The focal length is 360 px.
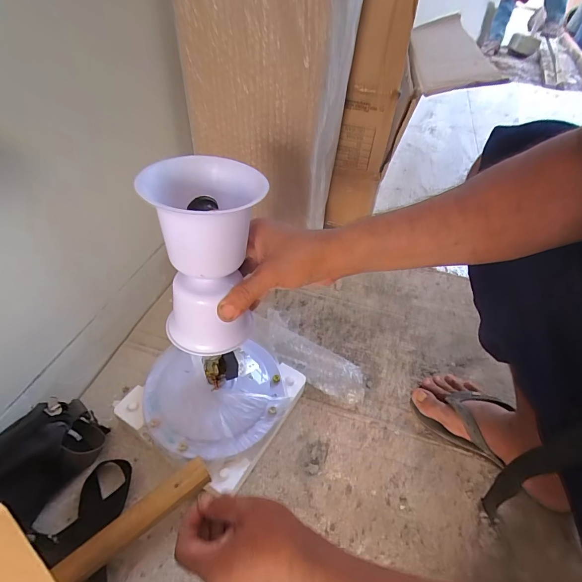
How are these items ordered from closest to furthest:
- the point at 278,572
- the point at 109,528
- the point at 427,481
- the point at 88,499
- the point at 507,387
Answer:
the point at 278,572, the point at 109,528, the point at 88,499, the point at 427,481, the point at 507,387

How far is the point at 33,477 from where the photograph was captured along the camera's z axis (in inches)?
15.97

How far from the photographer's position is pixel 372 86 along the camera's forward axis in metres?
0.648

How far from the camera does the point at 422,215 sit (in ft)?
1.025

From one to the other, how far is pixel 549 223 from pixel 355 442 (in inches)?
15.02

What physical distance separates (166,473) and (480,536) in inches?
16.12

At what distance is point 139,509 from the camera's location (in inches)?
15.50

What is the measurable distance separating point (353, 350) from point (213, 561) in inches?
15.79

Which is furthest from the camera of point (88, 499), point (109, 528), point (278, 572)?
point (88, 499)

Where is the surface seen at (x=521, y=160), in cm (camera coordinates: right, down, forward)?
(19.1, -10.8, 29.8)

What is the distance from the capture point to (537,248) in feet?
1.008

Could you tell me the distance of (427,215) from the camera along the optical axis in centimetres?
31.1

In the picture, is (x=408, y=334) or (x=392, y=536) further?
(x=408, y=334)

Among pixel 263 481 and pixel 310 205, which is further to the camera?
pixel 310 205

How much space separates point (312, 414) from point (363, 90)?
1.866 ft

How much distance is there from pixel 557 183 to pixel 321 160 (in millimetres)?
397

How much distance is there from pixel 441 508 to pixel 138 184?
520 mm

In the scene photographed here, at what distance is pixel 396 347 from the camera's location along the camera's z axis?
2.127ft

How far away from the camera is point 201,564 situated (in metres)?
0.301

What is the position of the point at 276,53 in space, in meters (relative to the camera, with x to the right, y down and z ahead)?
(-0.020, -0.319, 0.482)

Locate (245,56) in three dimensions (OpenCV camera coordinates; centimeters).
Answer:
(-6.3, -32.1, 49.2)

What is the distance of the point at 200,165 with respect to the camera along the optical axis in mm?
319
